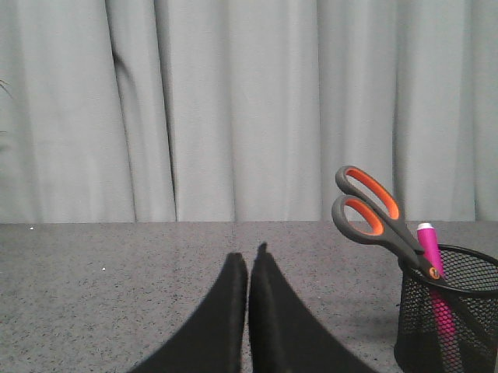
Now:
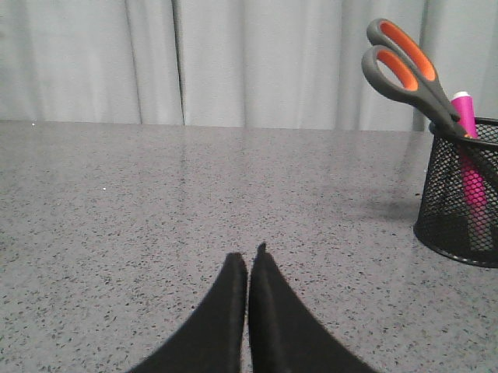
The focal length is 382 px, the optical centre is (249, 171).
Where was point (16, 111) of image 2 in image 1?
[16, 215]
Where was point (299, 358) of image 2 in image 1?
on the gripper
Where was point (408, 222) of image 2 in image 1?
[389, 343]
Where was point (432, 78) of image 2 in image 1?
[396, 217]
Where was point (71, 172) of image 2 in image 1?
[68, 291]
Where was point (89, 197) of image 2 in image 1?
[85, 324]
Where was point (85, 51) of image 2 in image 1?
[84, 158]
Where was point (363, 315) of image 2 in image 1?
out of view
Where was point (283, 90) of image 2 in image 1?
[270, 185]
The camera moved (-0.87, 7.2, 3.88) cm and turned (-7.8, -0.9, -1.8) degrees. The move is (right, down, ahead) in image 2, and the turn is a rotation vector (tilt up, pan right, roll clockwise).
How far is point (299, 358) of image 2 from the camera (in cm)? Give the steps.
Same point in image 1: it moves with the camera, so can't triangulate
Depth ≈ 6.4 cm
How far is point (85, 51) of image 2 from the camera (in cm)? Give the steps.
Same point in image 1: (84, 158)
Lens distortion: small
Corrected for the turn = (84, 158) rotated by (7.8, 0.9, 1.8) degrees = (90, 100)
Disparity in y = 100 - 51 = 49 px
Pixels from centre = 100 - 171 = -71 px
Depth = (focal length · move down - pixels from centre · move ahead) / disparity = (382 · 7.2 - (-71) · 3.88) / 49 = (2750.4 - (-275.48)) / 49 = 3025.88 / 49 = 61.8 cm
